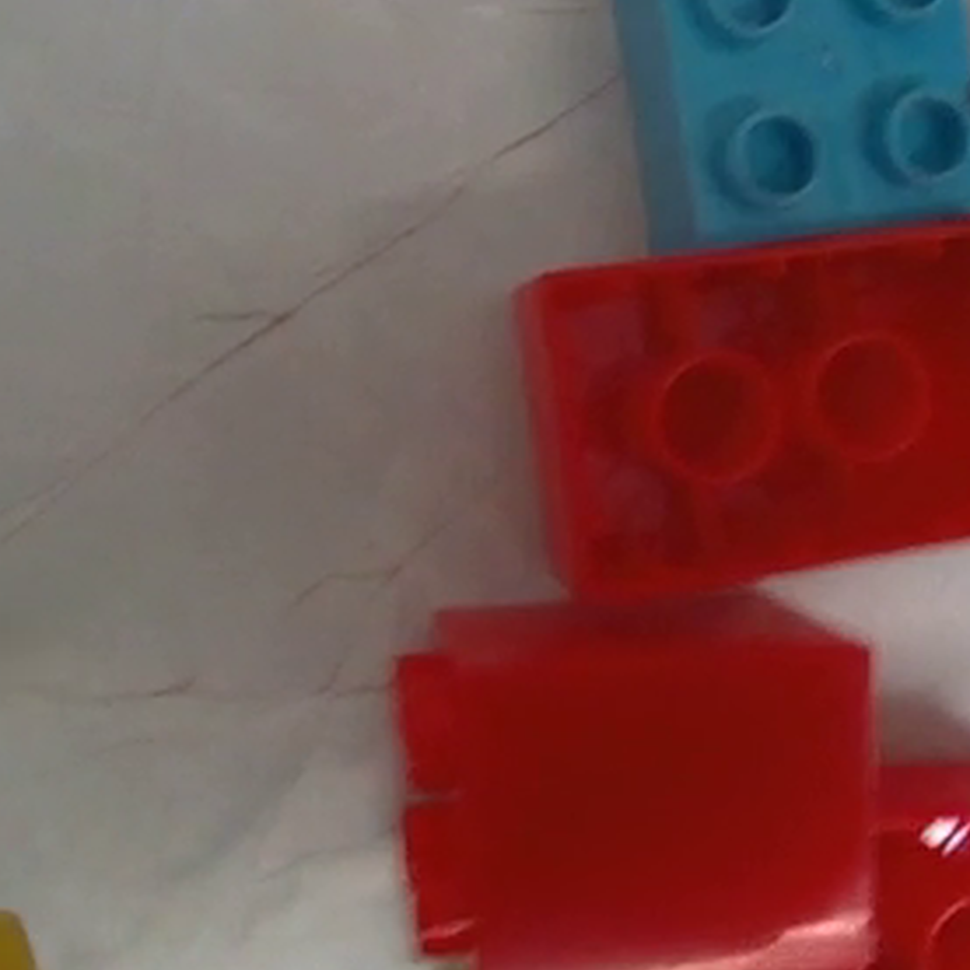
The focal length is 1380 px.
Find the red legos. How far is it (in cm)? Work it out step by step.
Position in the image: (772, 407)
Opposite edges: (760, 246), (801, 569)
Size in the image = √((801 − 760)² + (569 − 246)²) = 326 px
Actual size ≈ 3.2 cm
Distance = focal length × actual size ÷ size in the image = 1380 × 3.2 ÷ 326 = 13.5 cm
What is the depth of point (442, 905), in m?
0.12
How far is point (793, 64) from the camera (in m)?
0.13
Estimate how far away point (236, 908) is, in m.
0.15
